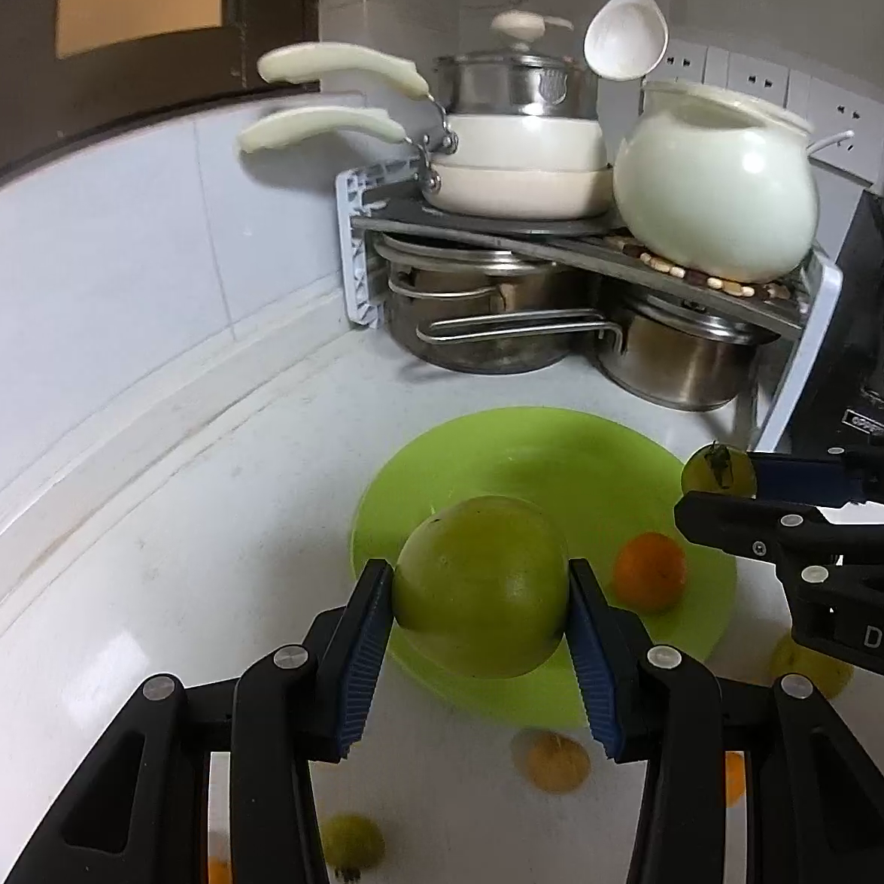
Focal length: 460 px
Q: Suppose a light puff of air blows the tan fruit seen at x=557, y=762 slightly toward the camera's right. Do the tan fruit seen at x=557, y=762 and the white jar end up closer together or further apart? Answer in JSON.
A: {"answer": "closer together"}
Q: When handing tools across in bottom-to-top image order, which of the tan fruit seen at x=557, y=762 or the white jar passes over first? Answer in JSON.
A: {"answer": "the tan fruit"}
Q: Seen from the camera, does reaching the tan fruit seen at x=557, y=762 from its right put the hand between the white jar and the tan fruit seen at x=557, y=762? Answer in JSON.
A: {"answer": "yes"}
